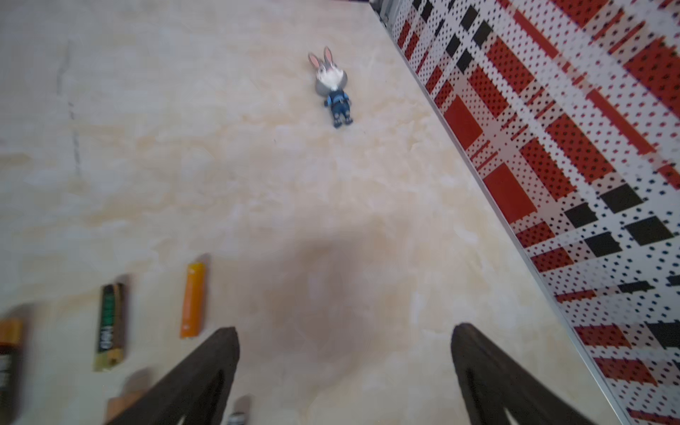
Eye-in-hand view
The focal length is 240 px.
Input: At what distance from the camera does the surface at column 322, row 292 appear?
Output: about 18.1 centimeters
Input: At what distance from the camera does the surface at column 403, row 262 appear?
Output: about 20.7 centimeters
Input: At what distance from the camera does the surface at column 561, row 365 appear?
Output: about 20.0 centimeters
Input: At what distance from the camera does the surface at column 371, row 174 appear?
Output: about 24.1 centimeters
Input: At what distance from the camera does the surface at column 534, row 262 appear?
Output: about 29.1 centimeters
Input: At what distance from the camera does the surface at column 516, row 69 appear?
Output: about 26.9 centimeters
